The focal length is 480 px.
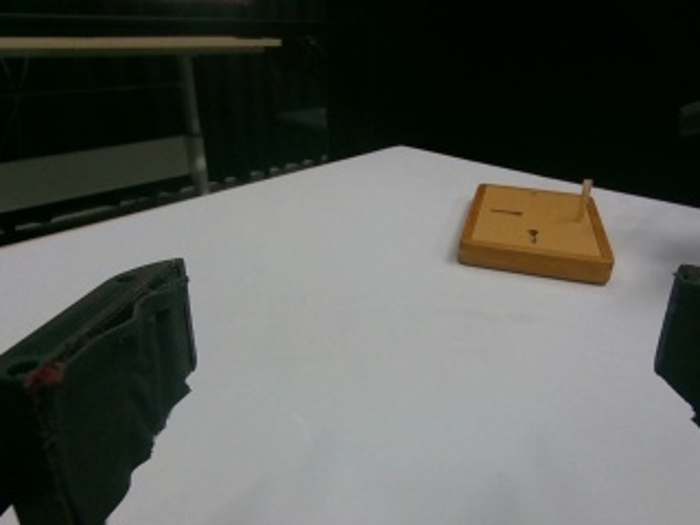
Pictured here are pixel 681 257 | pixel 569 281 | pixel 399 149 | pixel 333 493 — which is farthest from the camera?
pixel 399 149

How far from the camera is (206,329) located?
12.27 inches

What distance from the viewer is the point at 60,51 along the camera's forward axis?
1.153m

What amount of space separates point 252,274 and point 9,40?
1.110m

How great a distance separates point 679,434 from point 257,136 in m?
1.990

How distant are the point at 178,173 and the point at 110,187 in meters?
0.230

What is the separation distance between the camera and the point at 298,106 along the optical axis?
206.0cm

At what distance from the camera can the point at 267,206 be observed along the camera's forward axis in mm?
511

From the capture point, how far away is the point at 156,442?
0.749ft

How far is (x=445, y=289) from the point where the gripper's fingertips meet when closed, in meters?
0.249

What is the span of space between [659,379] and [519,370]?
0.264 feet

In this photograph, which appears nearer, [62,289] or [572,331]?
[572,331]

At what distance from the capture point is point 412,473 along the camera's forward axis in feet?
0.691

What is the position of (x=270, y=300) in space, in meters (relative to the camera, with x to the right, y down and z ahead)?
(-0.056, 0.027, 0.343)

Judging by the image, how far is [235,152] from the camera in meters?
2.024

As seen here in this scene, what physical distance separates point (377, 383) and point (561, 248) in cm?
20.4

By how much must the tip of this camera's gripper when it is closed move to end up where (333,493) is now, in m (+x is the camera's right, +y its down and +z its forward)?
(-0.024, 0.091, 0.090)

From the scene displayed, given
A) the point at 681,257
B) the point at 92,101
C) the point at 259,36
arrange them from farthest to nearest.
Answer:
the point at 92,101, the point at 259,36, the point at 681,257

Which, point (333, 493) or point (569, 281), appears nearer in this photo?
point (333, 493)

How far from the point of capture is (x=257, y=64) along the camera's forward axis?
6.304 feet

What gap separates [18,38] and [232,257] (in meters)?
1.081

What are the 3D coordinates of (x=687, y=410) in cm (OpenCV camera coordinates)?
(18.0, 7.9, 24.0)

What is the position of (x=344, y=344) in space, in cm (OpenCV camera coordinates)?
(-0.3, 5.1, 29.7)

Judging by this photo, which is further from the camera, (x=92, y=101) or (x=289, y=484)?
(x=92, y=101)

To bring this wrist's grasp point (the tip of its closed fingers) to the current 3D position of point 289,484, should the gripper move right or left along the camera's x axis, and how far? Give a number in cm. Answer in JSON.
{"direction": "left", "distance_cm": 4.3}

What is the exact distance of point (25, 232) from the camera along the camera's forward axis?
5.862 feet

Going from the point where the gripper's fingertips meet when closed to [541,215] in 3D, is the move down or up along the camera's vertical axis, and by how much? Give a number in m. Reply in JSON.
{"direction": "up", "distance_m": 0.052}
